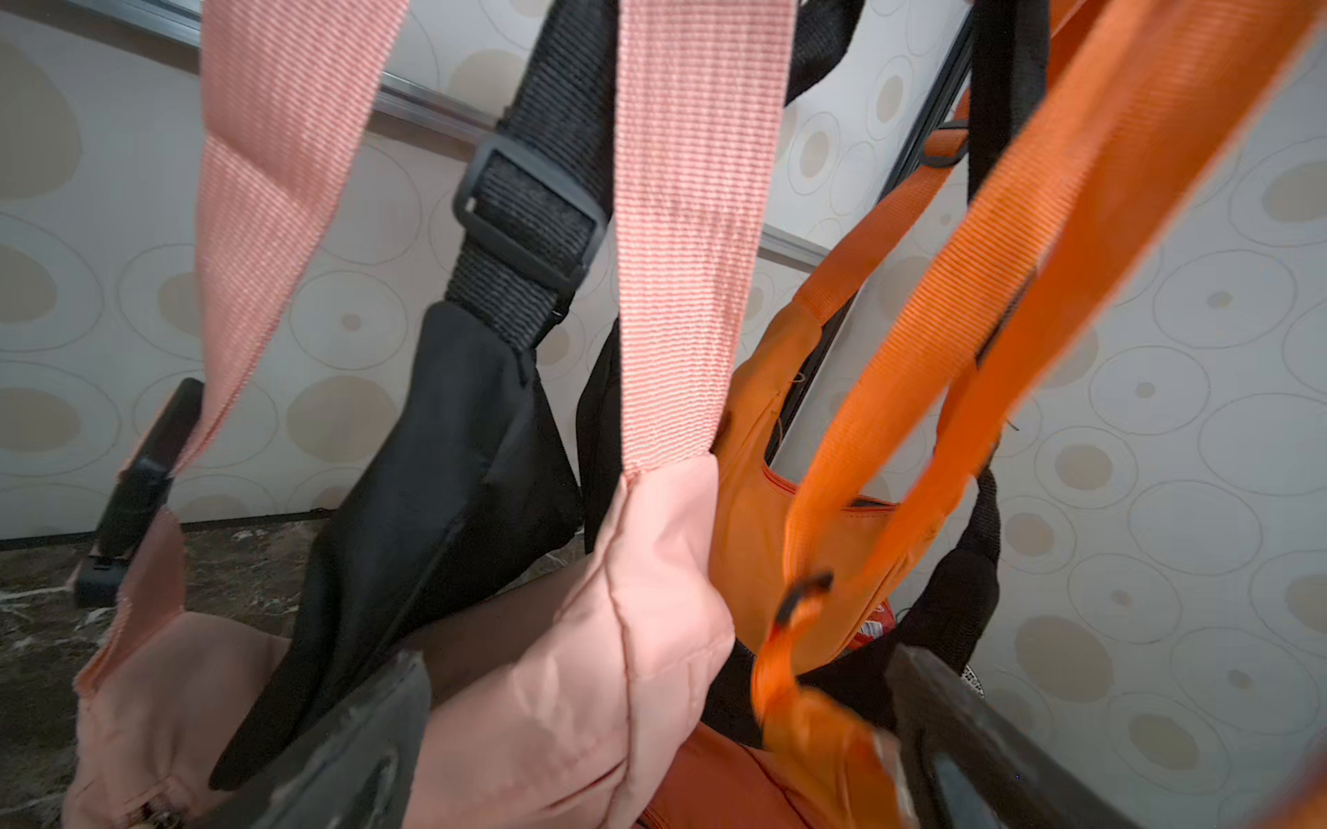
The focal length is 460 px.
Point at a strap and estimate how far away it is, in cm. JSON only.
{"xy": [702, 53], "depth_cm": 9.1}
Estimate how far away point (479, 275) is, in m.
0.10
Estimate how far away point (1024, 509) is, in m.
0.68
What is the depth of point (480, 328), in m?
0.10
